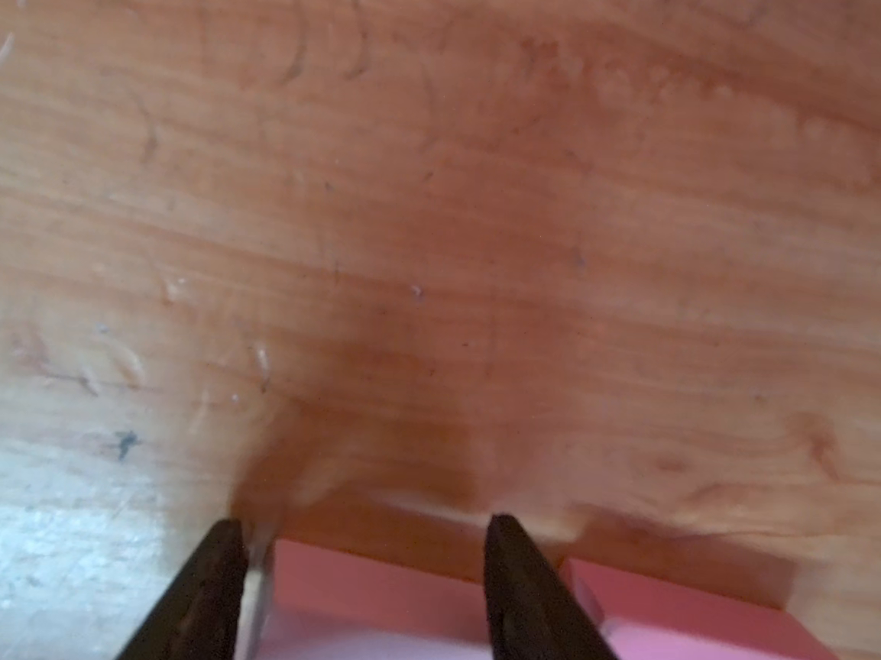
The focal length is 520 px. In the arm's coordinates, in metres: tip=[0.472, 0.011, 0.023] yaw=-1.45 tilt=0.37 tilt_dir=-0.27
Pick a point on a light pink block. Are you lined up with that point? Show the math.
Light pink block: at (374, 636)
Spot straight below the gripper: (366, 528)
Error right in the picture ~ -0.001 m
Error up in the picture ~ -0.008 m
Picture right, in the arm's axes = (cos(yaw), sin(yaw)) = (cos(-1.45), sin(-1.45)) = (0.121, -0.993)
Picture up, in the arm's axes = (-sin(yaw), cos(yaw)) = (0.993, 0.121)
Move = error right * picture right + error up * picture up = -0.001 * (0.121, -0.993) + (-0.008) * (0.993, 0.121) = (-0.008, 0.000) m
Target = tip + move = (0.472, 0.011) + (-0.008, 0.000) = (0.464, 0.011) m
Length of the move = sqrt((-0.008)**2 + 0.000**2) = 0.008 m
Lined up (within 0.02 m)? 0.008 < 0.02, so yes
